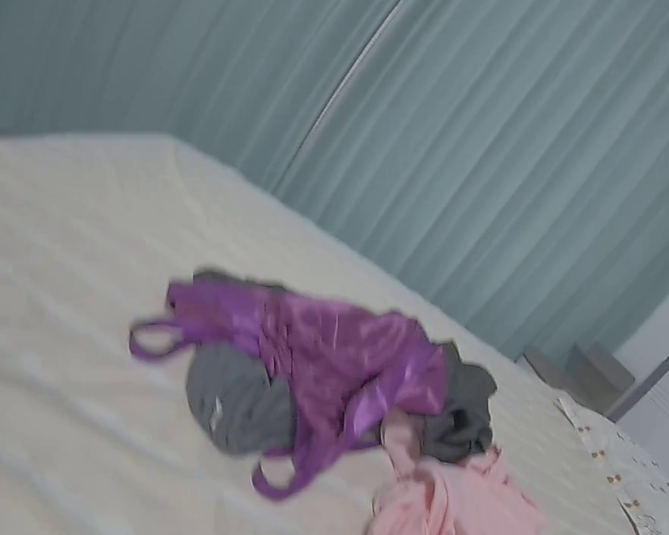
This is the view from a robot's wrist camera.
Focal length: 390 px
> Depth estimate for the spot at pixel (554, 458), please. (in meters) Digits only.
0.73
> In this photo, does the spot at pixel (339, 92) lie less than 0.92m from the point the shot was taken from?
no
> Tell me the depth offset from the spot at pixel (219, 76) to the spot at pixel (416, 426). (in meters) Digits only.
-1.01
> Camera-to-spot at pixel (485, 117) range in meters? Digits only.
1.40
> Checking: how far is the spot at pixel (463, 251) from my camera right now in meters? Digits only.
1.53
